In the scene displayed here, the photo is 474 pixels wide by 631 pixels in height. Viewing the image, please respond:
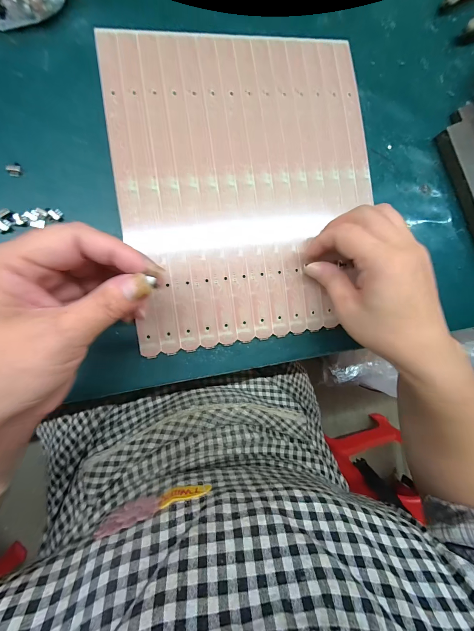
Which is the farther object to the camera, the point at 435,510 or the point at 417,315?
the point at 435,510

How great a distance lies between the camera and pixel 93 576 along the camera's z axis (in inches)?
5.38

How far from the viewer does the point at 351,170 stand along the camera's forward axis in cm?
25.9

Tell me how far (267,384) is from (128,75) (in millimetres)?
352

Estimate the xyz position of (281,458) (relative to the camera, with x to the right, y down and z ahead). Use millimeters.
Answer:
(47, 153, 280)

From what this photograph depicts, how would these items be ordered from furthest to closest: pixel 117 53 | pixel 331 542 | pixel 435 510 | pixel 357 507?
pixel 435 510, pixel 117 53, pixel 357 507, pixel 331 542

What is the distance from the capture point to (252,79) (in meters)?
0.245

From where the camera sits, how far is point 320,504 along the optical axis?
17.1 centimetres

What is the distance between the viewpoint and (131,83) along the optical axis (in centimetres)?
22.7

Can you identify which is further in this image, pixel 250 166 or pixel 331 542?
pixel 250 166

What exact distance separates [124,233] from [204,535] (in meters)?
0.220

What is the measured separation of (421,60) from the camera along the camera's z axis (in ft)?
0.924

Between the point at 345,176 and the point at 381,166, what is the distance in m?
0.052

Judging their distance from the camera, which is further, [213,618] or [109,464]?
[109,464]

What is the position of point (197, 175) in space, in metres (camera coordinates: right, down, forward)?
(-0.035, -0.125, 0.233)

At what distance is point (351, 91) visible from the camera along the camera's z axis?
262 millimetres

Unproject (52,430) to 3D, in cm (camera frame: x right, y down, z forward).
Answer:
(-22.4, 14.0, 31.8)

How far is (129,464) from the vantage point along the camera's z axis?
25.8cm

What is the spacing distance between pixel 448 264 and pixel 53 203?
1.296 feet

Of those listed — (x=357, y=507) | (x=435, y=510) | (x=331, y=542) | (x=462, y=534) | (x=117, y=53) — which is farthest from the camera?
(x=435, y=510)

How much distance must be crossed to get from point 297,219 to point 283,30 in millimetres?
192

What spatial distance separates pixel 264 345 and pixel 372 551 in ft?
0.510

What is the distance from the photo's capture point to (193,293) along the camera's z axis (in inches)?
9.19
